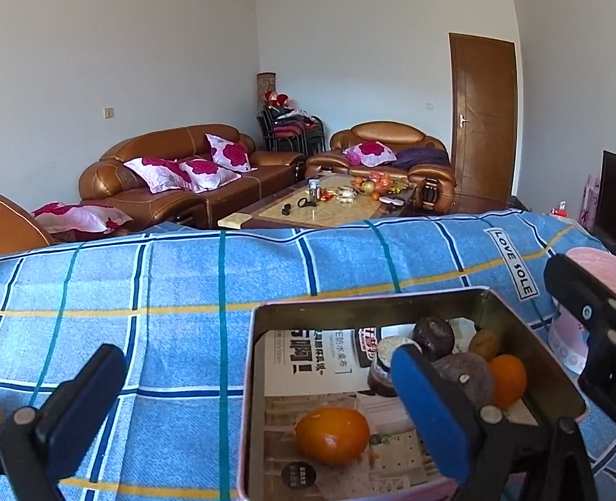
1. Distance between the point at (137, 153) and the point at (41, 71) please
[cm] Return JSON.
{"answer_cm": 107.9}
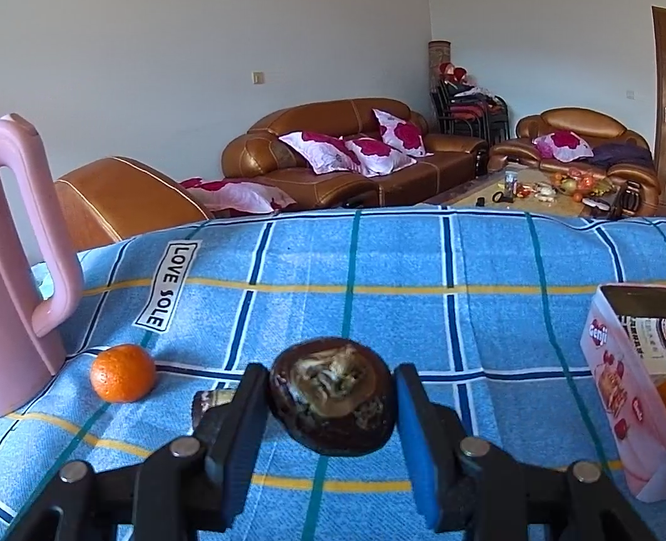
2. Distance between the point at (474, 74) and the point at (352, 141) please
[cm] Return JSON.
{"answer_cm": 236.5}
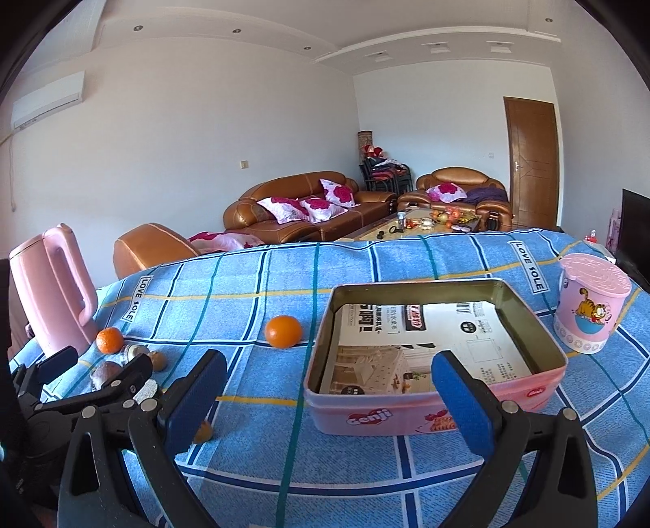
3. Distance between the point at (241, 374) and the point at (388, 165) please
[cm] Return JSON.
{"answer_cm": 395.0}
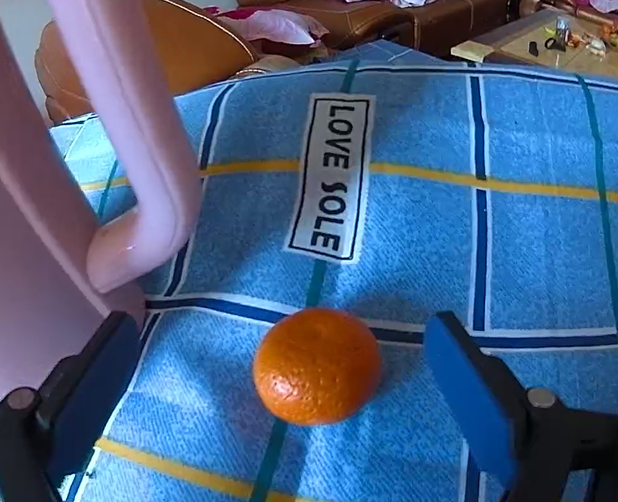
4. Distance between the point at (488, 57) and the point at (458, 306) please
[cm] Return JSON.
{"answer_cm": 131.5}
